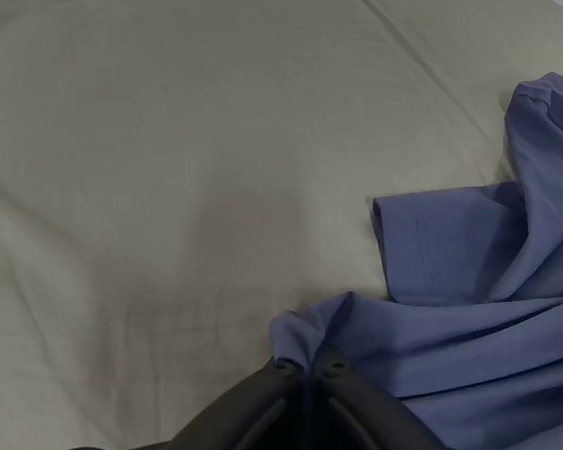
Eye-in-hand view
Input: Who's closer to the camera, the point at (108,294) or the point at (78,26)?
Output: The point at (108,294)
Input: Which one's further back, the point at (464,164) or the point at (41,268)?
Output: The point at (464,164)
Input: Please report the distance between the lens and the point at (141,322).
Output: 12 cm
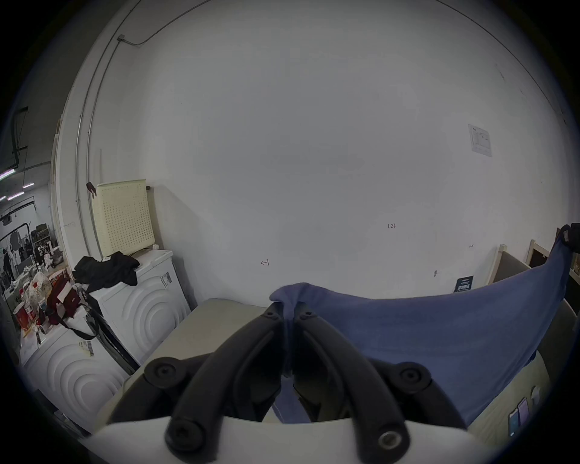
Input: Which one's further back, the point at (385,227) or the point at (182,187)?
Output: The point at (182,187)
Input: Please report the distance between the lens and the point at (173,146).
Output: 82 cm
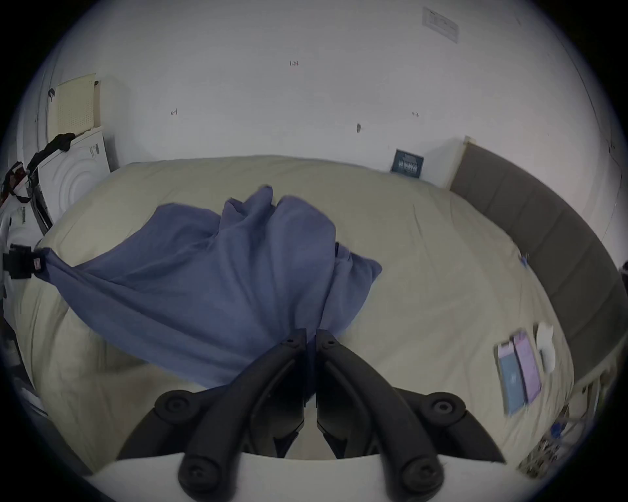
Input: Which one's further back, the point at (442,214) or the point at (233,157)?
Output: The point at (233,157)
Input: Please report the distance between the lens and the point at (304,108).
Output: 70 cm
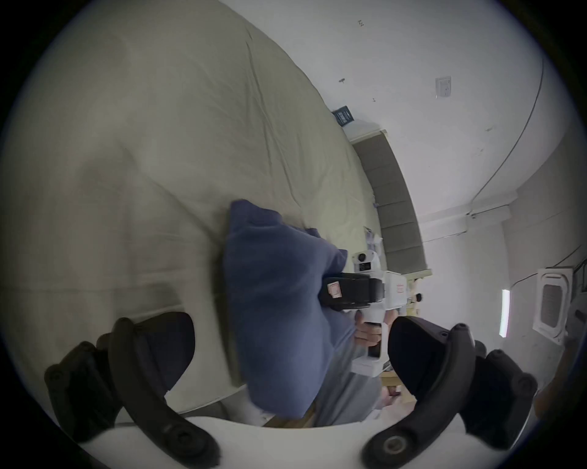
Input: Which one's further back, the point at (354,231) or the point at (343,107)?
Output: The point at (343,107)
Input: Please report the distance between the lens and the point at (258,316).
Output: 9 cm
